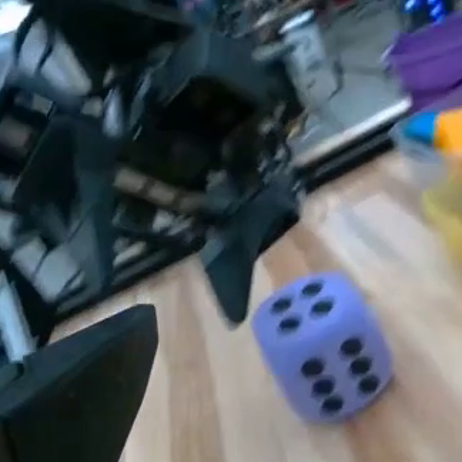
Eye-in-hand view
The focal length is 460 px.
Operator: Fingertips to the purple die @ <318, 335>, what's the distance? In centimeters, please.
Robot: About 19.7 cm.
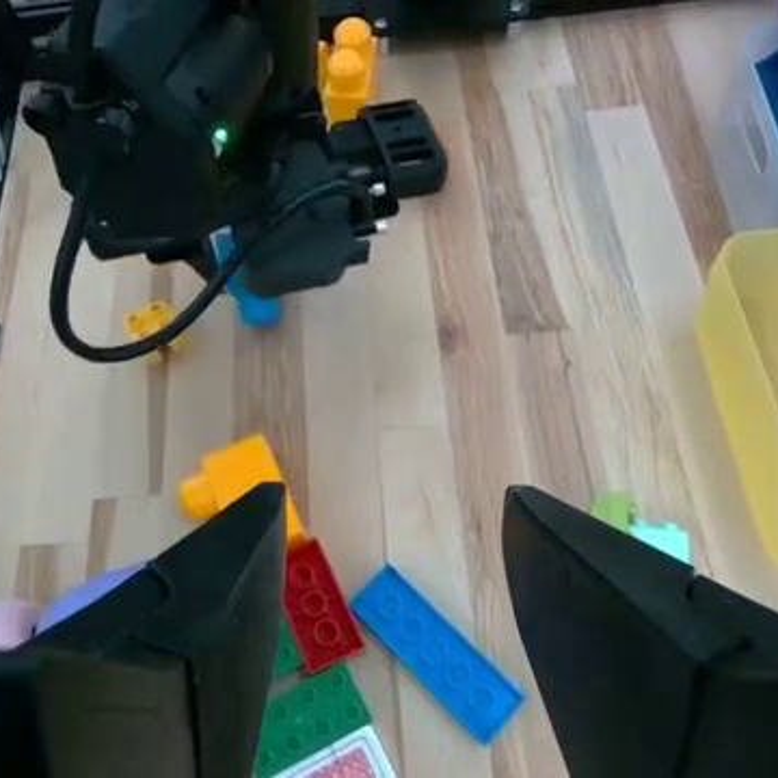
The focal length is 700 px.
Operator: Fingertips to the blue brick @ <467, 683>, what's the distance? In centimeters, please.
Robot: About 28.5 cm.
